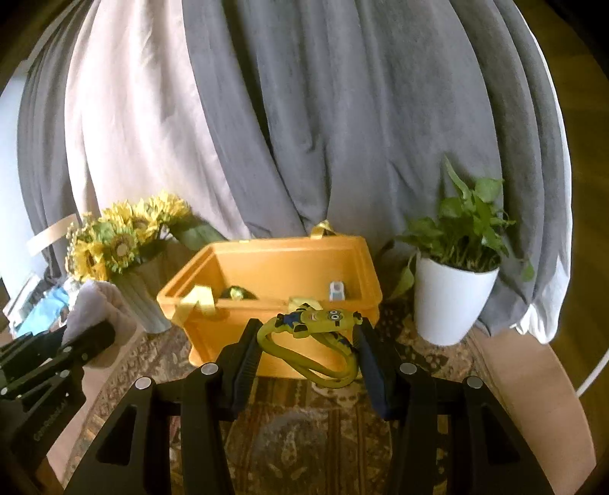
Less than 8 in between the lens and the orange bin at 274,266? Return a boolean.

False

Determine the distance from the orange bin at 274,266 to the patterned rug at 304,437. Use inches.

~11.5 in

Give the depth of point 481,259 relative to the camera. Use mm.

I'd say 279 mm.

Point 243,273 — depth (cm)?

About 44.1 cm.

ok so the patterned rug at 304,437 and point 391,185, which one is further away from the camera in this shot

Point 391,185 is further.

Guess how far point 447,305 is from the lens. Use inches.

Looks like 11.5 in.

